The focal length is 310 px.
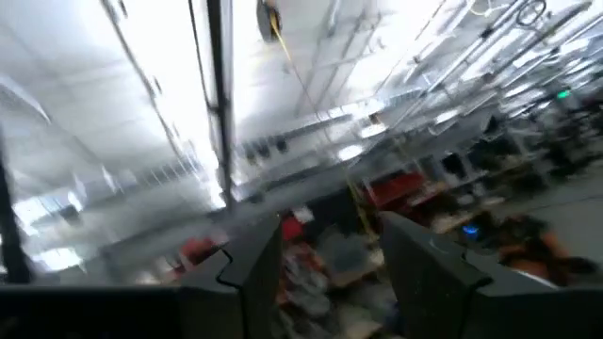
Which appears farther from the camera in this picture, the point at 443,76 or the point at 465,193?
the point at 465,193

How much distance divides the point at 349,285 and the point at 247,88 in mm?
1623

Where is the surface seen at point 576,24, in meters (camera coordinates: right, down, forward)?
(2.385, -1.281, 2.654)

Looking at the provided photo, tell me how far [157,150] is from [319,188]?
1.711m

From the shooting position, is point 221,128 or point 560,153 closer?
point 221,128

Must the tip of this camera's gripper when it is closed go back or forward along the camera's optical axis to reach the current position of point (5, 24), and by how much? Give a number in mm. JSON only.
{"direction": "forward", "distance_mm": 1098}

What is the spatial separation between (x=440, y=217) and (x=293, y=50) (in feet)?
7.170

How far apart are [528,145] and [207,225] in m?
3.754

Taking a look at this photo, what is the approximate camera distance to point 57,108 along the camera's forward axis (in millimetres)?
1654

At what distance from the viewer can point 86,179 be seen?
2260 mm

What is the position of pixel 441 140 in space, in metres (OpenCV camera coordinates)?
(1.678, -0.360, 3.711)

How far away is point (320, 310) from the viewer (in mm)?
2080

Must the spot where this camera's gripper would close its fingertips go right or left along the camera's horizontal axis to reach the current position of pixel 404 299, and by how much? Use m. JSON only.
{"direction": "right", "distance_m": 0.019}

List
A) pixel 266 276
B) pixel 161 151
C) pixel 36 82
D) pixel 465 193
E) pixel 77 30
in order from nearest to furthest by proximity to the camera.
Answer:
pixel 266 276 < pixel 77 30 < pixel 36 82 < pixel 161 151 < pixel 465 193

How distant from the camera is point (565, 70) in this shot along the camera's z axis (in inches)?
128.37

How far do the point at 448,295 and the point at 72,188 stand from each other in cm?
286.7

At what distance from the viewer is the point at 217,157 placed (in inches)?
101.56

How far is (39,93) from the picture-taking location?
1.535 meters

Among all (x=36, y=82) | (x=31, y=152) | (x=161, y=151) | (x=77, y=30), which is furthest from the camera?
(x=161, y=151)

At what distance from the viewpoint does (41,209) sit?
2398 mm

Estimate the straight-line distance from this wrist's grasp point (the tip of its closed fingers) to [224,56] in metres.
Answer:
1.729

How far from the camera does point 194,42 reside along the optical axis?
5.071ft

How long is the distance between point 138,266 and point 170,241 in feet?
1.062

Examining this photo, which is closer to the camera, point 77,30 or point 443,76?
point 77,30

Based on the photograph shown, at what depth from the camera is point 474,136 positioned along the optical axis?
3732mm

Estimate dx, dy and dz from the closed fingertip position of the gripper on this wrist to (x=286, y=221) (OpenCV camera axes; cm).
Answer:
(-14.0, 37.9, 225.1)

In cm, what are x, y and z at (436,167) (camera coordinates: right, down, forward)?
(154.8, -3.6, 354.6)
